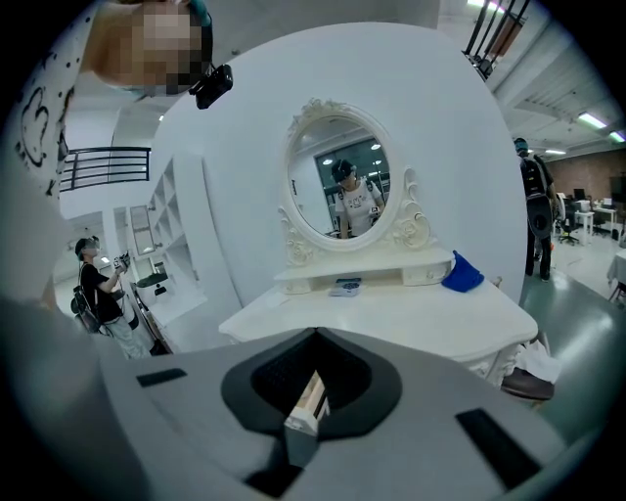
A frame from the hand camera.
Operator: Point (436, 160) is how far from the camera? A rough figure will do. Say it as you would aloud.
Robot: forty-two centimetres
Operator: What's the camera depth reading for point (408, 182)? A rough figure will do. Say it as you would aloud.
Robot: forty-seven centimetres
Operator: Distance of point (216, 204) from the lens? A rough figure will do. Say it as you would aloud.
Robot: ninety-seven centimetres
